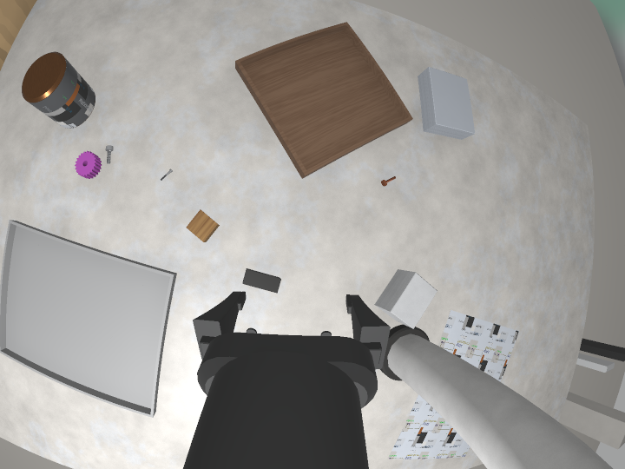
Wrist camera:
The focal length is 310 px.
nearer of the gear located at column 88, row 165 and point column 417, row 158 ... The gear located at column 88, row 165.
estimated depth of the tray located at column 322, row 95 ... 43.1 cm.
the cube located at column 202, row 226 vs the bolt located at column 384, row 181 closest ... The cube.
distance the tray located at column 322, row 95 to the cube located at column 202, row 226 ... 25.7 cm.
